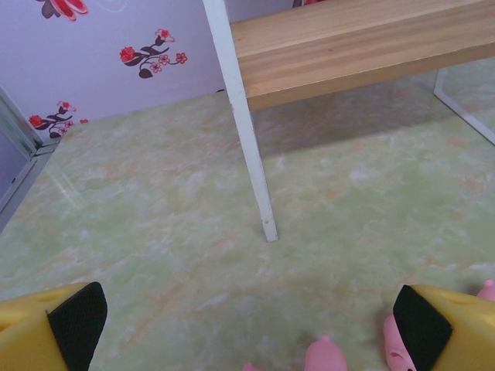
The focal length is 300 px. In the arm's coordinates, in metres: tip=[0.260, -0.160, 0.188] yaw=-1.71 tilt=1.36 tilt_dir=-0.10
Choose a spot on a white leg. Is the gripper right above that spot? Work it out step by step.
White leg: at (247, 124)
Going straight down, the gripper lands: below the image
Error right in the image ≈ -0.009 m
Error up in the image ≈ 0.145 m
Image right, in the arm's axes = (cos(yaw), sin(yaw)) = (cos(-1.71), sin(-1.71)) = (-0.139, -0.990)
Image up, in the arm's axes = (-sin(yaw), cos(yaw)) = (0.990, -0.139)
Move = error right * image right + error up * image up = -0.009 * (-0.139, -0.990) + 0.145 * (0.990, -0.139) = (0.145, -0.011) m
Goal = tip + move = (0.260, -0.160) + (0.145, -0.011) = (0.405, -0.171) m
Length of the move = sqrt(0.145^2 + (-0.011)^2) = 0.145 m
Lined up (within 0.02 m)? 0.145 >= 0.02, so no
